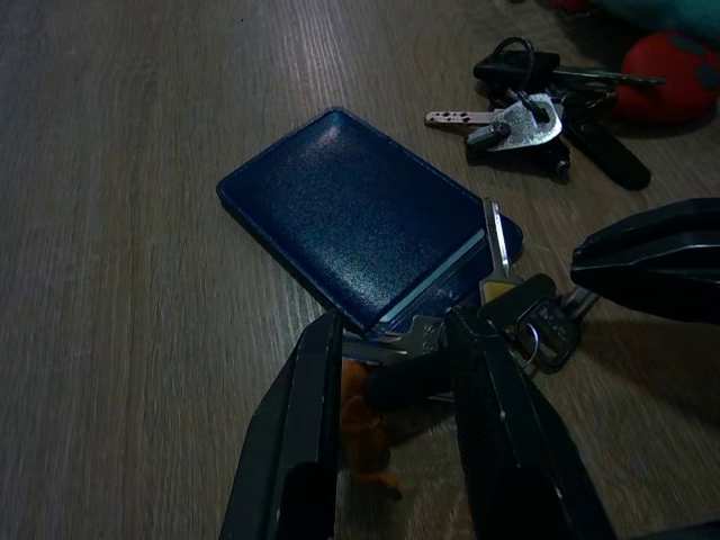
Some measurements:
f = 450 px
Check which of the spot at (420, 258) and the spot at (93, 87) is farther from the camera.
Answer:
spot at (93, 87)
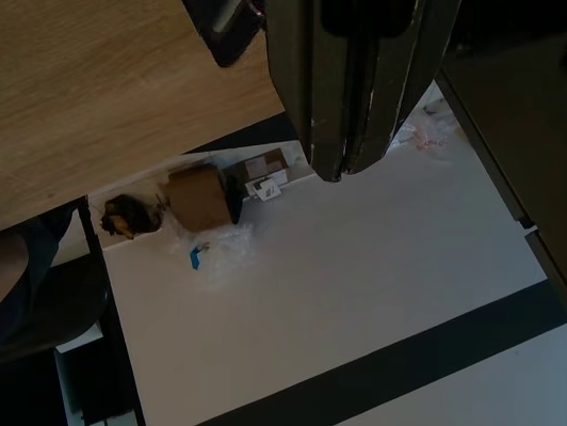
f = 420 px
Check which of the spot at (319, 52) and the spot at (49, 161) is farther from the camera.
Answer:
spot at (49, 161)
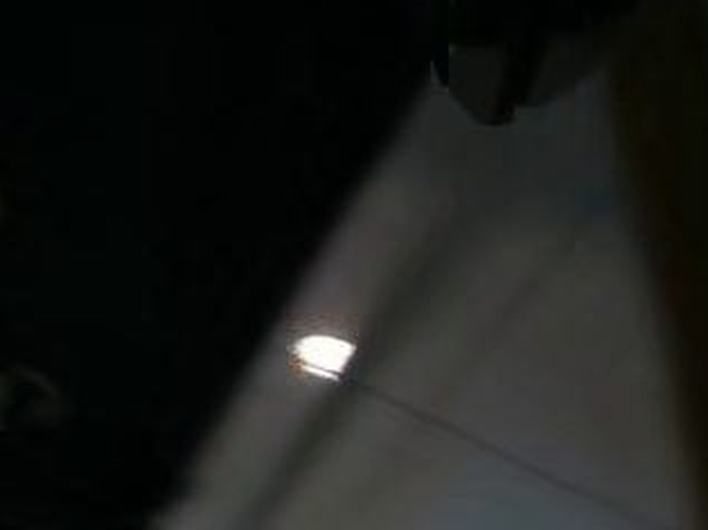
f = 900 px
Check which of the spot at (402, 213) and the spot at (488, 413) is farther from the camera.
Answer:
spot at (488, 413)
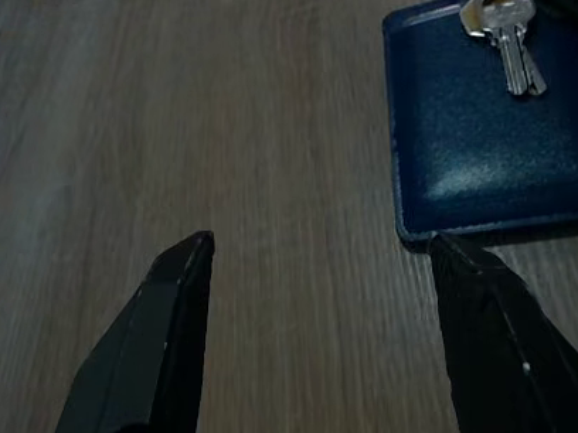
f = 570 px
Check which of the spot at (468, 75) and the spot at (335, 53) is farther from the camera.
Answer:
spot at (335, 53)
